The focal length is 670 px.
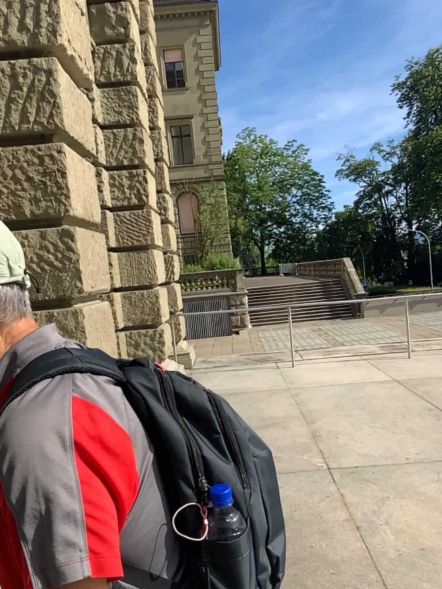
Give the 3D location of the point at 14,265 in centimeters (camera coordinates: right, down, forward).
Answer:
(-30, -4, 99)

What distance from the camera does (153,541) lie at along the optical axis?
0.94m

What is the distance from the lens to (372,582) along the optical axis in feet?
10.6

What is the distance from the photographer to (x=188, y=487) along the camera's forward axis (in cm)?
95

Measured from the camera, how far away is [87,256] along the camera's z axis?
14.2ft

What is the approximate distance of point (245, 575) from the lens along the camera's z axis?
3.11ft

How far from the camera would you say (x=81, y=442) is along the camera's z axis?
858mm

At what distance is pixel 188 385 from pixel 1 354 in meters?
0.28

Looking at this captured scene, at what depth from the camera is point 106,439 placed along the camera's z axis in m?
0.87

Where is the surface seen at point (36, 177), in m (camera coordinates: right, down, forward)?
(-1.14, -0.73, 4.26)

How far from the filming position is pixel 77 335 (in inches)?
166

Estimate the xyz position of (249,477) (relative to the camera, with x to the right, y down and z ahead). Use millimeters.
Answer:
(41, 269, 979)

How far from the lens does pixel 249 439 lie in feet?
3.31
